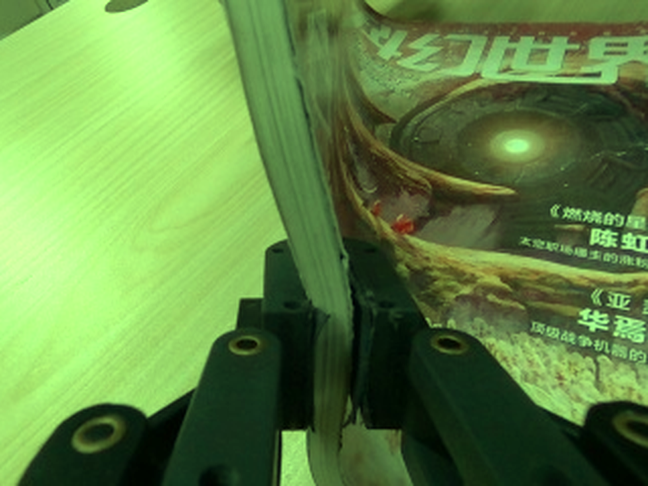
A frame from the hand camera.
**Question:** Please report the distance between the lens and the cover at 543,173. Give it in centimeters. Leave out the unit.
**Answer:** 18.0

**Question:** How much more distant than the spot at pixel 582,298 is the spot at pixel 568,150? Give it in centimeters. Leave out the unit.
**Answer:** 5.0

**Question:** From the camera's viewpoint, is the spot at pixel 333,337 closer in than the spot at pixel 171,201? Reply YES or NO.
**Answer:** YES.

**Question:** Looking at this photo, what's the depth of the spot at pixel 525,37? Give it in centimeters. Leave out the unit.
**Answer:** 23.9

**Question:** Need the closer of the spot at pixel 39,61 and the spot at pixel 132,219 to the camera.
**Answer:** spot at pixel 132,219

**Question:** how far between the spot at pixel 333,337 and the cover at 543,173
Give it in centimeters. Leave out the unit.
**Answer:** 13.8

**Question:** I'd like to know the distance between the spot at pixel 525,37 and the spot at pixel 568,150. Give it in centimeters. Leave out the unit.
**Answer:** 9.0

